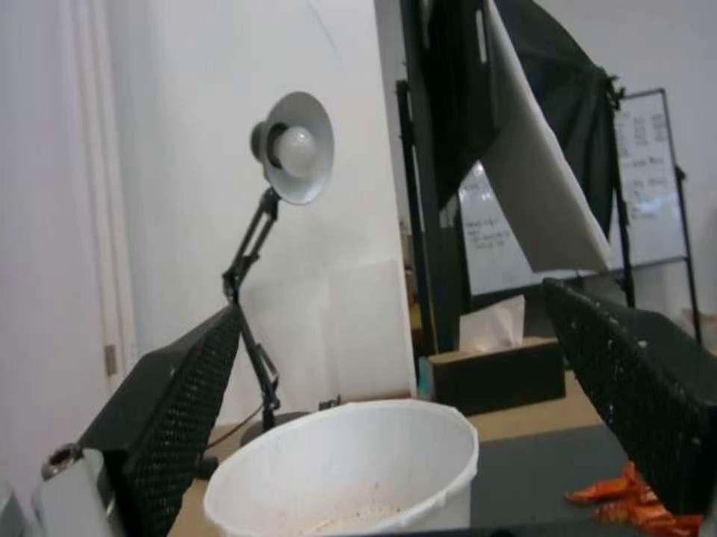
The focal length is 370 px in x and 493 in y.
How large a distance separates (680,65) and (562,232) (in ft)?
7.668

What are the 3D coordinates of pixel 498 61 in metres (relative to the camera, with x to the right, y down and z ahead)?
(0.360, -0.406, 0.946)

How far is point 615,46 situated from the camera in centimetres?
246.6

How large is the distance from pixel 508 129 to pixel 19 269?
3.665 feet

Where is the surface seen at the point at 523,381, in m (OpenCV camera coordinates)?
(0.294, 0.152, 0.654)

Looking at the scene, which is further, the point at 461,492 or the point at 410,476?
the point at 410,476

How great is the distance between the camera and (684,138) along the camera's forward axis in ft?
7.980

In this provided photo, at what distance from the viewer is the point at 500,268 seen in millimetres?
2383

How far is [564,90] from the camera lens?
1006 mm

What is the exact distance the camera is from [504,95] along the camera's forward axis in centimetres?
97.3

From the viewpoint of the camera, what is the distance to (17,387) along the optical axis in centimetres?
59.1

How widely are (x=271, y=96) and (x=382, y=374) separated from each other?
550 mm

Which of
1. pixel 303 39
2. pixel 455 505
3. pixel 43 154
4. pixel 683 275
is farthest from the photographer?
pixel 683 275

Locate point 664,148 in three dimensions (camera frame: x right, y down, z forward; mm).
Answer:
(2004, -596, 2395)

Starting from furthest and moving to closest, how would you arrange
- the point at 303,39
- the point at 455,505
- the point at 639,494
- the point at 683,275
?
1. the point at 683,275
2. the point at 303,39
3. the point at 639,494
4. the point at 455,505

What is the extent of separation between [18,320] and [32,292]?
4.5 cm

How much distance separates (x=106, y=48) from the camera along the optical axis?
0.836m

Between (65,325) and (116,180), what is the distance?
0.266 m

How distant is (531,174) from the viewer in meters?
1.012

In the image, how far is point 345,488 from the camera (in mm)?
425

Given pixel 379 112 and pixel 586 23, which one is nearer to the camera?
pixel 379 112

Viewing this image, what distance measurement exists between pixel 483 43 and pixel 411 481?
0.694 meters

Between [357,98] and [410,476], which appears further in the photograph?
[357,98]
